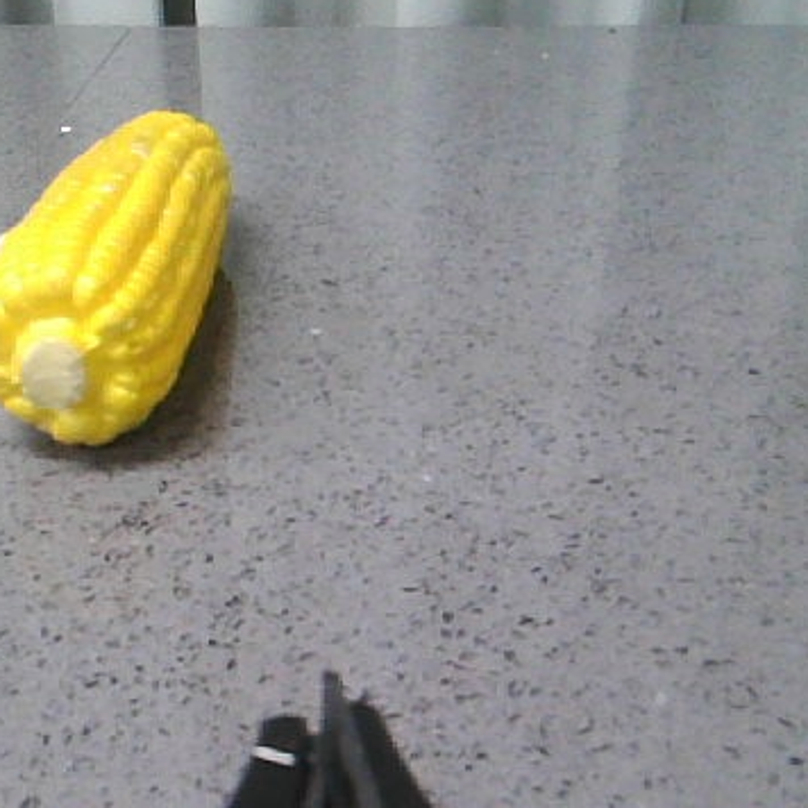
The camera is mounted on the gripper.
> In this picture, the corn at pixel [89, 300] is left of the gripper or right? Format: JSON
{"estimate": "left"}
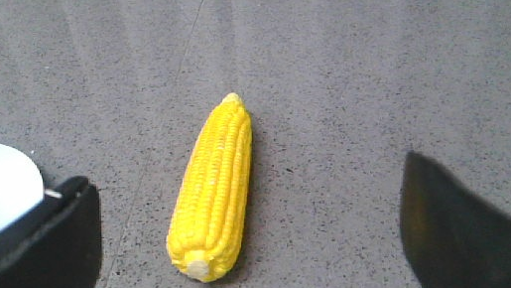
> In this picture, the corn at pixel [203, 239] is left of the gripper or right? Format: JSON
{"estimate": "left"}
